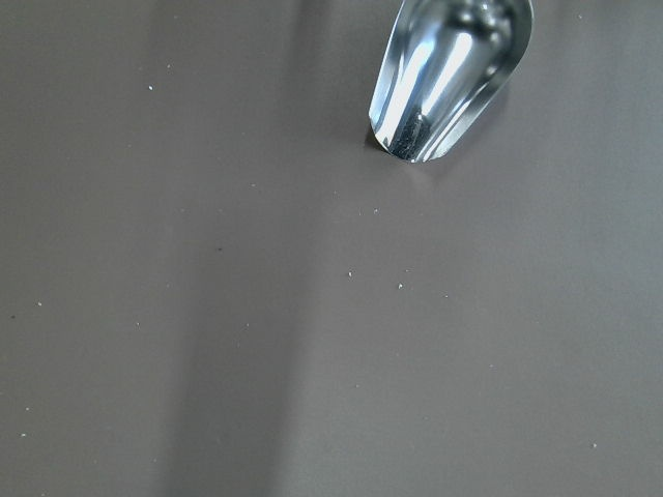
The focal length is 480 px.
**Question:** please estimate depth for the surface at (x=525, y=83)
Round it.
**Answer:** about 38 centimeters

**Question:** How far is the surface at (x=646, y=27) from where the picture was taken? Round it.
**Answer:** about 38 centimeters

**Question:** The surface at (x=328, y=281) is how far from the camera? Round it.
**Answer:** about 38 centimeters

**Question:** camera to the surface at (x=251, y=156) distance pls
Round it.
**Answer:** about 39 centimeters

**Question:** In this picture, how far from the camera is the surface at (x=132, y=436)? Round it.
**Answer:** about 38 centimeters

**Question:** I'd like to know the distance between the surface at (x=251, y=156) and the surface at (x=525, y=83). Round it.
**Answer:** about 23 centimeters

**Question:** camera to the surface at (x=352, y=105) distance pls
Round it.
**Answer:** about 39 centimeters

